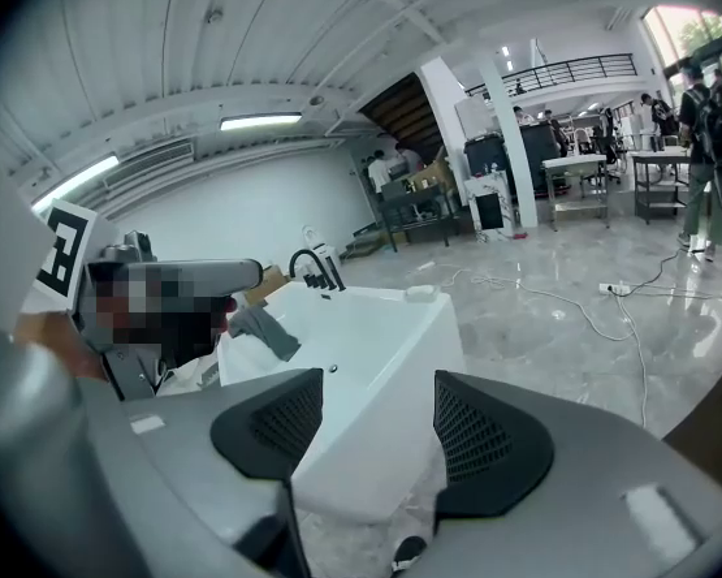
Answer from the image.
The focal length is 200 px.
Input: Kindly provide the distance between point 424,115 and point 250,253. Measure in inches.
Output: approx 161.5 inches
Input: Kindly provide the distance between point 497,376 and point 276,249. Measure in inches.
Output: approx 144.4 inches
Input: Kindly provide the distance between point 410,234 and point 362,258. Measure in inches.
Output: approx 38.2 inches
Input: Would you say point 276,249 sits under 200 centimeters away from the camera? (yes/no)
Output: no
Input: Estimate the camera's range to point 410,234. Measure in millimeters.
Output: I'd estimate 3224 millimeters.
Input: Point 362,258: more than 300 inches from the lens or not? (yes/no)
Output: no
